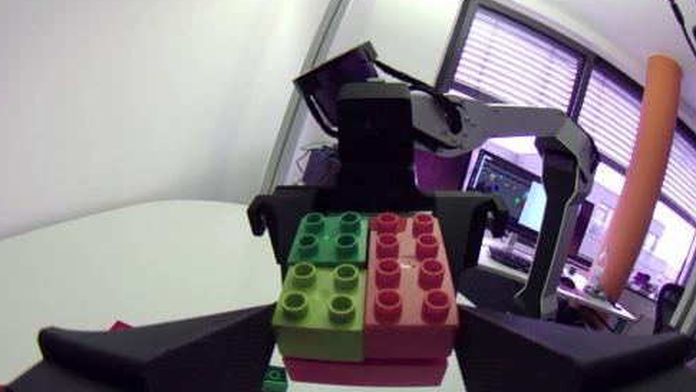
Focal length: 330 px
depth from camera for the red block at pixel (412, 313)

4.2 inches

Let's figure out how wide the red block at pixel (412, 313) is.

1.2 inches

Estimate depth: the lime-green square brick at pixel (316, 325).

4.2 inches

